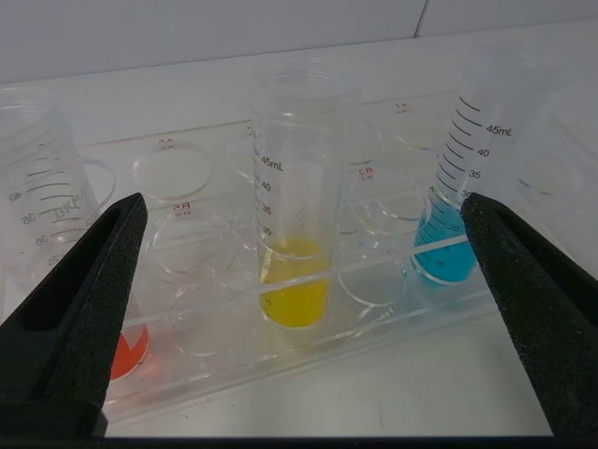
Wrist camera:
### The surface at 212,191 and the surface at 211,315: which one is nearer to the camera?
surface at 211,315

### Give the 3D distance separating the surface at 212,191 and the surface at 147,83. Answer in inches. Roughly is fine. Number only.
5

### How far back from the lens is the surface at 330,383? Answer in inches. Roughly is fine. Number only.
7

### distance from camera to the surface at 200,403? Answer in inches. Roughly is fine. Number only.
7

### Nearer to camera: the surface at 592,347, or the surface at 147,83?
surface at 592,347

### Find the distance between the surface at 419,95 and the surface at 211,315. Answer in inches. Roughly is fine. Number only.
10

